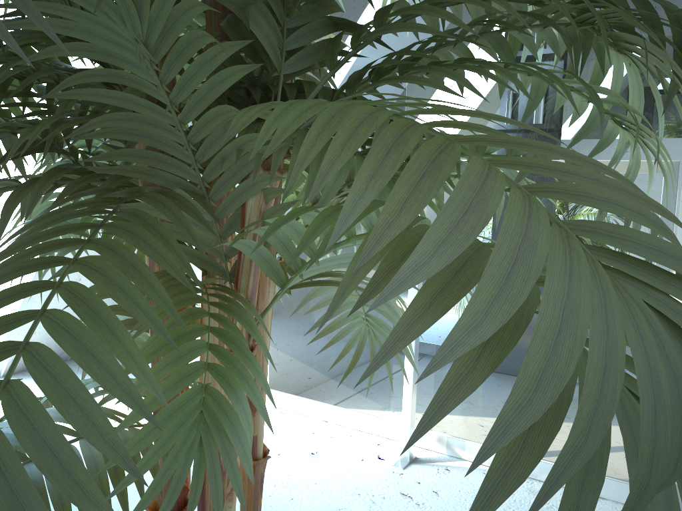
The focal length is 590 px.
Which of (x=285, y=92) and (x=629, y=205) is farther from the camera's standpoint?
(x=285, y=92)

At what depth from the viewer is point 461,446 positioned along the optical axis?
1.73 metres

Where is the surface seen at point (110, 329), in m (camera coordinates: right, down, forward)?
(-0.14, 0.04, 0.35)

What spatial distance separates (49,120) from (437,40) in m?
0.31

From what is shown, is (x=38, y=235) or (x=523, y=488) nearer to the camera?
(x=38, y=235)

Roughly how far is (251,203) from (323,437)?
149cm

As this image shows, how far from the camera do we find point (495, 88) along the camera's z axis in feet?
5.28

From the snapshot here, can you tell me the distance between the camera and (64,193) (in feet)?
1.62

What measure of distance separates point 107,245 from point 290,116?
7.7 inches

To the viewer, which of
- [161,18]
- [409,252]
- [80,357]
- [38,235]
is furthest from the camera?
[38,235]

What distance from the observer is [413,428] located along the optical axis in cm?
169

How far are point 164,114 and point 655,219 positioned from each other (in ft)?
1.13

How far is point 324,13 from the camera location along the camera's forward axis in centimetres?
52

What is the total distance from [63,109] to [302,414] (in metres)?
1.68

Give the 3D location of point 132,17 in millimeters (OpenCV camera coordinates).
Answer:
(-128, -147, 364)

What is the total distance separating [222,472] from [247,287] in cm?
19

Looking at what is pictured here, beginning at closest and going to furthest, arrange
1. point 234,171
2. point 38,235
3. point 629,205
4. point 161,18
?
point 629,205, point 161,18, point 38,235, point 234,171

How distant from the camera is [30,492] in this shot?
272 mm

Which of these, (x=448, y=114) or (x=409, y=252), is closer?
(x=409, y=252)

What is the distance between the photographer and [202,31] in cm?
37

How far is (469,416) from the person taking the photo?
1.71 meters

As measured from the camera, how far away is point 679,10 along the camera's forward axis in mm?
493

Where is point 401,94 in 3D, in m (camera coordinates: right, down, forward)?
(0.18, -0.48, 1.76)
